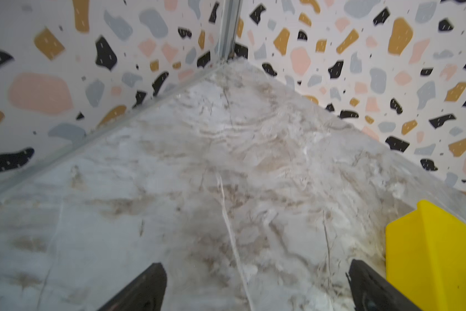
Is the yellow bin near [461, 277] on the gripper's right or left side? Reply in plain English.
The side of the gripper that the yellow bin near [461, 277] is on is the right.

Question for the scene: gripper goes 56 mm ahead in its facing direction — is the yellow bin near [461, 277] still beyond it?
yes

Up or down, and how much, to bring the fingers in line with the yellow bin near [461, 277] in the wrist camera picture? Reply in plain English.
In the tool frame, the up-or-down offset from the tool line to the yellow bin near [461, 277] is 199 mm down.

